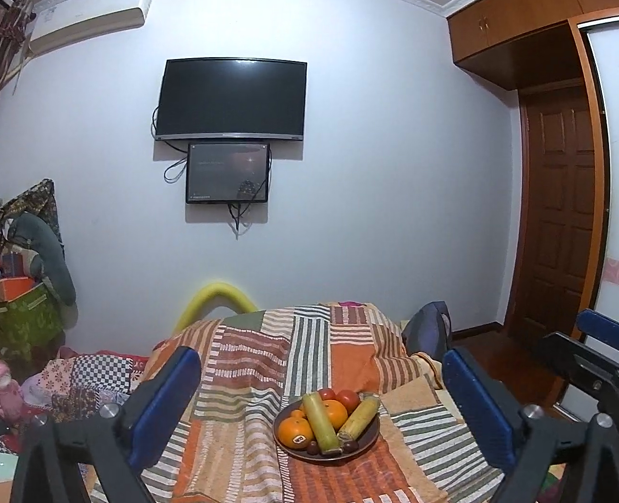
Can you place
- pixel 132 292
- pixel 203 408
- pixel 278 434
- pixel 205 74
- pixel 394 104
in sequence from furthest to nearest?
pixel 394 104 > pixel 132 292 > pixel 205 74 > pixel 203 408 > pixel 278 434

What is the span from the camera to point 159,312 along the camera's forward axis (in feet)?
4.419

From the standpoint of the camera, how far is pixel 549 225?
156.8cm

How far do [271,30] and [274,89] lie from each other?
0.419 meters

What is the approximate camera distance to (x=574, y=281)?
135.2cm

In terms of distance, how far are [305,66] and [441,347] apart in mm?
1678

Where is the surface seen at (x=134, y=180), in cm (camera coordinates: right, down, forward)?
(-85.3, -35.3, 121.4)

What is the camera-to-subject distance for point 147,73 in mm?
1125

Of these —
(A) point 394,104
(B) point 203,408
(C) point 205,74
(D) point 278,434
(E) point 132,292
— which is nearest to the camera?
(D) point 278,434

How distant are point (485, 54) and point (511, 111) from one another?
702 millimetres

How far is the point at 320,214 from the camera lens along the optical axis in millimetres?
1493

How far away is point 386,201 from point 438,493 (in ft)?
4.814

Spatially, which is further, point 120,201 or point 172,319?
point 172,319

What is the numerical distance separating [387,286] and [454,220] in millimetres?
633

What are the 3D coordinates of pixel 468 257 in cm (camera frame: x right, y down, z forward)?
(110.5, 3.4, 183.0)

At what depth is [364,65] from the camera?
4.625 ft

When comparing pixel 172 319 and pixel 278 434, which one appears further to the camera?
pixel 172 319

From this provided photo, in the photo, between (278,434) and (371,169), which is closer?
(278,434)

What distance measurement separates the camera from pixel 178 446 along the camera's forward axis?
0.374m

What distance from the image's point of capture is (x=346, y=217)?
1.534 meters

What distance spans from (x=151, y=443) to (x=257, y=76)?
147.8 centimetres

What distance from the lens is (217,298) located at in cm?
139.8

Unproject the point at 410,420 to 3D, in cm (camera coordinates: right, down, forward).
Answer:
(18.5, 31.1, 45.5)
